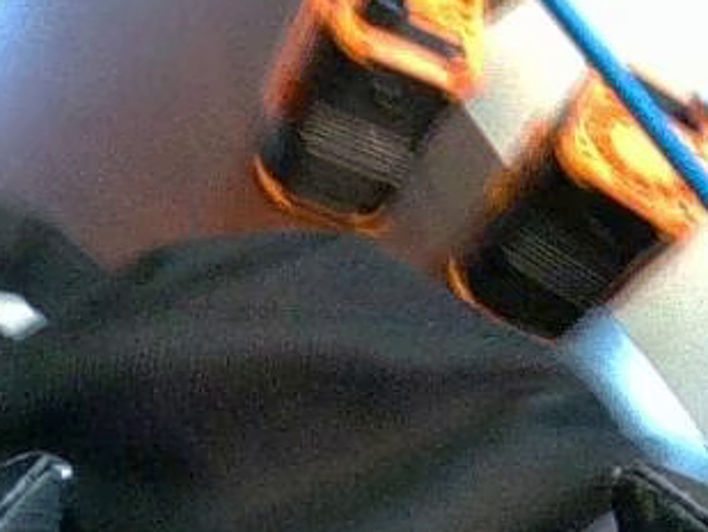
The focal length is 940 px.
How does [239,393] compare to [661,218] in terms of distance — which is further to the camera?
[661,218]

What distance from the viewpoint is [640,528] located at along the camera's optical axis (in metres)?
0.10

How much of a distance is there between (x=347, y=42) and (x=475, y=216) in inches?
4.67

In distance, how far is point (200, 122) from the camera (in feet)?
1.25

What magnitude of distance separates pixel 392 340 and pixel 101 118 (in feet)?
0.87

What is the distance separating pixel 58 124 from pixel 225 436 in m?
0.26

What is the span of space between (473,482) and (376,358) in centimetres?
2.2

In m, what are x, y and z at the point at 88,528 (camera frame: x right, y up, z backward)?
(-0.035, -0.034, -0.116)

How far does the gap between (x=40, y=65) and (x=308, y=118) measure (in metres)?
0.11

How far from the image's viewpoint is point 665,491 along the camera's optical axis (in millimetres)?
98

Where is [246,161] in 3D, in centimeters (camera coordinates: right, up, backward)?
(-4.4, 4.1, -37.7)

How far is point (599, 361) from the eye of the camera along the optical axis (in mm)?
382

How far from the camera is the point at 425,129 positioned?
0.34 metres

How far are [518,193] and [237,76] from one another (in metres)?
0.14

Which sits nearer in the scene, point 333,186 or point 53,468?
point 53,468

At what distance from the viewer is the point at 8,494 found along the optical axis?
0.294 ft

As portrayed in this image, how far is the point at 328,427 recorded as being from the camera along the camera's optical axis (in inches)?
4.74

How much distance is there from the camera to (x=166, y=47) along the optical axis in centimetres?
40.1

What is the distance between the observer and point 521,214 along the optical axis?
35.0 centimetres

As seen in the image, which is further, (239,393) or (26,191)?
(26,191)

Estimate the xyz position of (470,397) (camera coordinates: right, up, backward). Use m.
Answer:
(0.014, -0.017, -0.118)
